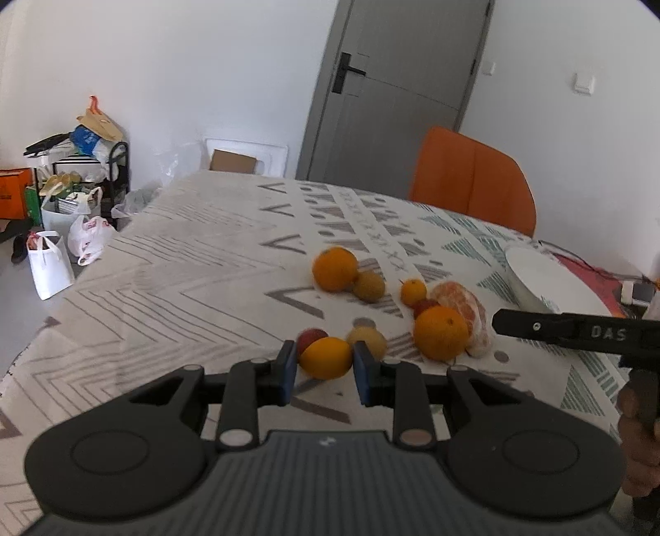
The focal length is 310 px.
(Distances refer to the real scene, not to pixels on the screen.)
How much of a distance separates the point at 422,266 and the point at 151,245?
0.279 meters

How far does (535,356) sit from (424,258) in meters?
0.170

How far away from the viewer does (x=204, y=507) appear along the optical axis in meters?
0.038

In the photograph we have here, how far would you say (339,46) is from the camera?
4.126 feet

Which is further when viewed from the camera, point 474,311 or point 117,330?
point 474,311

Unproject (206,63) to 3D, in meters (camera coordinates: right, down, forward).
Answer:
(-0.621, -1.093, 1.209)

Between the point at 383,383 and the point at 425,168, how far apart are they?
711mm

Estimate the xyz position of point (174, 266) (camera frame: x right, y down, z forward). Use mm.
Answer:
(-127, -8, 231)

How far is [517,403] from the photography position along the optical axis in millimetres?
69

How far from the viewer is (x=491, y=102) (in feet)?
4.223

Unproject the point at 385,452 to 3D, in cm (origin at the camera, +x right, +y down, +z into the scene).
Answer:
(1.2, 3.6, 5.5)

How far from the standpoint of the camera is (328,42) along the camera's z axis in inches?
48.84

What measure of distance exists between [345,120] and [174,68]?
98.0 cm

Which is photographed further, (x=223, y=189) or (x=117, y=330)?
(x=223, y=189)

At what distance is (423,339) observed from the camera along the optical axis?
0.212 m

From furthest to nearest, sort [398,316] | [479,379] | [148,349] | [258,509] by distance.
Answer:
[398,316] > [148,349] > [479,379] > [258,509]

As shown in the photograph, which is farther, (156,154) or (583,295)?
(156,154)

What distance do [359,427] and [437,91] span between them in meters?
1.831

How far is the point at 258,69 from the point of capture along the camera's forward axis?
1284 mm

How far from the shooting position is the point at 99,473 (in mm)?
38

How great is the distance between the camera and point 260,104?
139.4 centimetres

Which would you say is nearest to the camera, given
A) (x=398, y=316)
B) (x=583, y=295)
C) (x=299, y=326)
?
(x=299, y=326)

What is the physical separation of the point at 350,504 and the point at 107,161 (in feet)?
5.667
